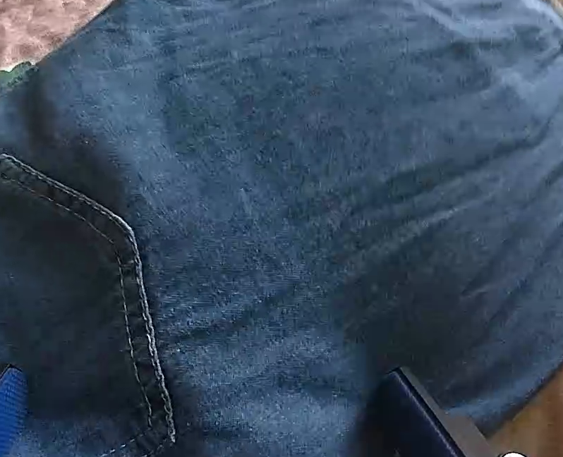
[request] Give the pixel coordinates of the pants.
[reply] <279, 183>
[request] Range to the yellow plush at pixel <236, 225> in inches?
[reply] This image doesn't seem to have a yellow plush in it.
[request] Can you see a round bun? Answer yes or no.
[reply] No.
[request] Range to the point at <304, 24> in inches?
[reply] Approx. 6.2 inches.
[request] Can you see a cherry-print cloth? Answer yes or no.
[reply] No.
